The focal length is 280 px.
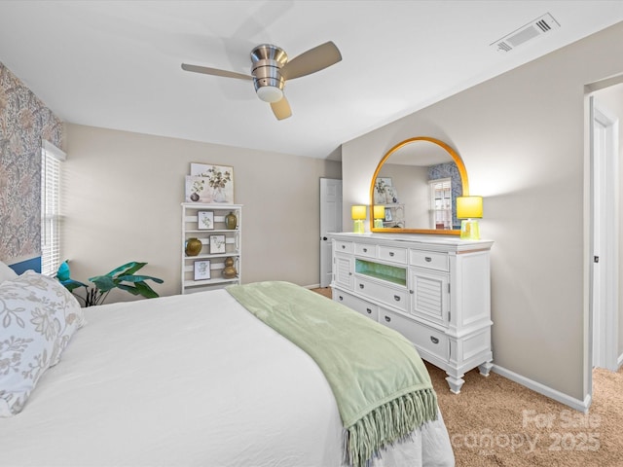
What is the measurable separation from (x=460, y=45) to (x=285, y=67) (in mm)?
1211

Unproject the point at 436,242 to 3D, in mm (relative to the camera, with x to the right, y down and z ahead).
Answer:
(989, 73, 2184)

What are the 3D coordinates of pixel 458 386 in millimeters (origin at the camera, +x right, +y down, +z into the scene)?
(1077, 1127, 2029)

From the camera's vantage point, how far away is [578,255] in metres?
1.86

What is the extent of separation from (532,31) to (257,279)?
410 cm

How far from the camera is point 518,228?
217 centimetres

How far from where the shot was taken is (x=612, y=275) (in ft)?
7.52

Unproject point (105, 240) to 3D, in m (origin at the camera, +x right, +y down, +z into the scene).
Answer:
(-2.60, 0.09, 3.49)

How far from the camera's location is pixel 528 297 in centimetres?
212

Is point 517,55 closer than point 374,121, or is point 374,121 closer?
point 517,55

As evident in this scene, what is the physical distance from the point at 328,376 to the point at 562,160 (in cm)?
218

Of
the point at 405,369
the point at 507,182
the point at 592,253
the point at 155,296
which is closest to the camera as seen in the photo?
the point at 405,369

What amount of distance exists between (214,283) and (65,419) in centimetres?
330

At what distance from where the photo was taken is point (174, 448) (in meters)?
0.76

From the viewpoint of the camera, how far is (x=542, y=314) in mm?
2045

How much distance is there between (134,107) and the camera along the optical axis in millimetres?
2830

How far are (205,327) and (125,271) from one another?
244cm

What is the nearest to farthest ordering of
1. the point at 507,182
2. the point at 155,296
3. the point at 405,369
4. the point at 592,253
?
the point at 405,369 < the point at 592,253 < the point at 507,182 < the point at 155,296

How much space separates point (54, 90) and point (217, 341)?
112 inches

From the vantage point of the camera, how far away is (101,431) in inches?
30.2

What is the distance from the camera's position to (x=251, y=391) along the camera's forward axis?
950 mm

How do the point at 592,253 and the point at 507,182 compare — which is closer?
the point at 592,253

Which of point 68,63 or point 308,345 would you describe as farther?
point 68,63
